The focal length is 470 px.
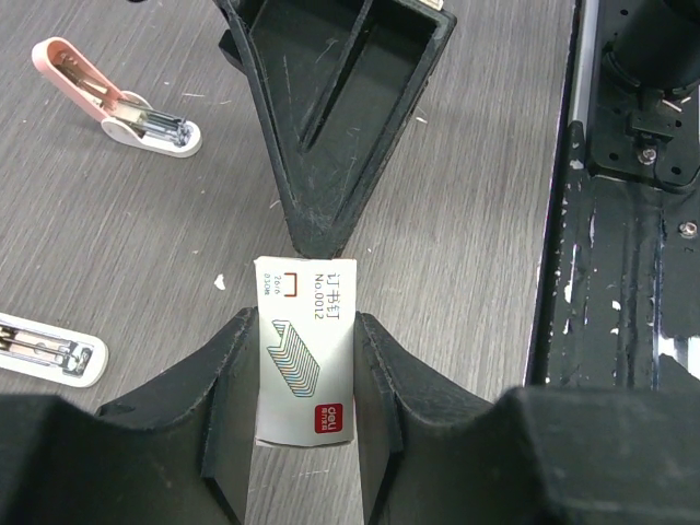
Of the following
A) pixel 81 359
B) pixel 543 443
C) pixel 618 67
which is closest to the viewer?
pixel 543 443

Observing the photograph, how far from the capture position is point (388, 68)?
0.471 feet

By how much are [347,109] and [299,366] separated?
79mm

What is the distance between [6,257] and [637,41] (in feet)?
1.462

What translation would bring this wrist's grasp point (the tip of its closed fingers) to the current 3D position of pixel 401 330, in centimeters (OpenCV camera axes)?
(4.5, 2.2, 13.8)

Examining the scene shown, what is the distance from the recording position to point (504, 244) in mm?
313

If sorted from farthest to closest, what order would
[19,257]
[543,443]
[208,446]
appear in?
[19,257] > [208,446] > [543,443]

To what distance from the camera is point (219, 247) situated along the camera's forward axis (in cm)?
30.0

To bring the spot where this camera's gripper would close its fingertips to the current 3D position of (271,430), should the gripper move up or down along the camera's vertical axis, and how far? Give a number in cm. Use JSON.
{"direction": "down", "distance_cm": 3.1}

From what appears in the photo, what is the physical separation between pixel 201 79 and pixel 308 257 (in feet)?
0.879

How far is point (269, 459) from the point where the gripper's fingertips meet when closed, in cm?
14.0

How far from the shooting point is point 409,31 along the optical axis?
13.9cm

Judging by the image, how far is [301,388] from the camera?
0.138 meters

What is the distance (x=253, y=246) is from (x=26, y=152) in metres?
0.184

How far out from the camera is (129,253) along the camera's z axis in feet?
0.969

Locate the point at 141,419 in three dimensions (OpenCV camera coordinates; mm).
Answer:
(-30, 23, 66)

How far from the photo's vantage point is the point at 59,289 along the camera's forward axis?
28.3cm

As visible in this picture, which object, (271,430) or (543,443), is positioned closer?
(543,443)

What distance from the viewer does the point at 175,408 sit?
0.236 feet

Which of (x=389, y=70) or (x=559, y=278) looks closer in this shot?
(x=389, y=70)

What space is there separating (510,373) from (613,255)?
106mm

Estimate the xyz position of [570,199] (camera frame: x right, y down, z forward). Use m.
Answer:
(0.147, -0.042, 0.328)

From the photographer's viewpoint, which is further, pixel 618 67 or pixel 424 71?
pixel 618 67

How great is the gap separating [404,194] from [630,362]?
0.168 metres

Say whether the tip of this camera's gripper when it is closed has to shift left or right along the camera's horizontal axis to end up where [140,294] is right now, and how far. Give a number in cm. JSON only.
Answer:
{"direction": "left", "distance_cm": 11.6}

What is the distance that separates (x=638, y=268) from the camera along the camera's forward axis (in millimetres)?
310

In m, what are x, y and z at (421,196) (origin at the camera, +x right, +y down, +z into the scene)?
(0.047, -0.045, 0.324)
